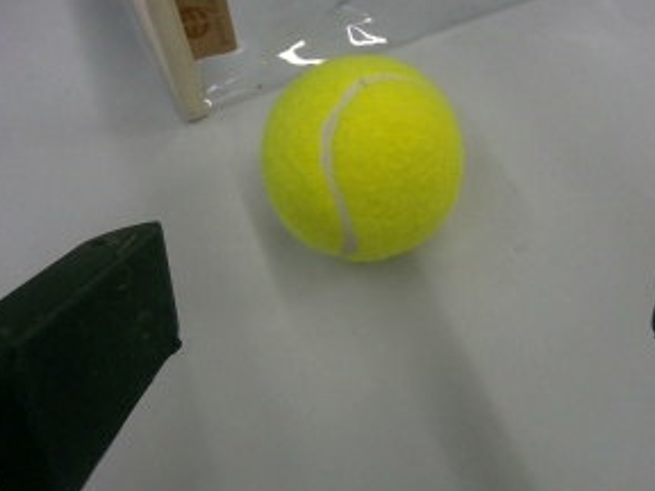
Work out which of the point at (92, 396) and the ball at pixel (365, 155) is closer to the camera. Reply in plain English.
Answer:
Measured from the camera, the closer of the point at (92, 396) and the ball at pixel (365, 155) is the point at (92, 396).
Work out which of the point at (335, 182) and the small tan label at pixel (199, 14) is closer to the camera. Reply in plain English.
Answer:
Measured from the camera, the closer of the point at (335, 182) and the small tan label at pixel (199, 14) is the point at (335, 182).
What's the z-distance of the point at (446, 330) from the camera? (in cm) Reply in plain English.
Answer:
Seen from the camera, the point at (446, 330) lies at a depth of 17.2 centimeters.
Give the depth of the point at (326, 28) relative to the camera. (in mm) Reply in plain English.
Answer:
The z-distance from the camera to the point at (326, 28) is 236 millimeters.
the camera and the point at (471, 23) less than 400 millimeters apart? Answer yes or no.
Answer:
yes
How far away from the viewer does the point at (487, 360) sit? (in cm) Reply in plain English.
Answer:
In camera coordinates, the point at (487, 360) has a depth of 16.6 centimeters.
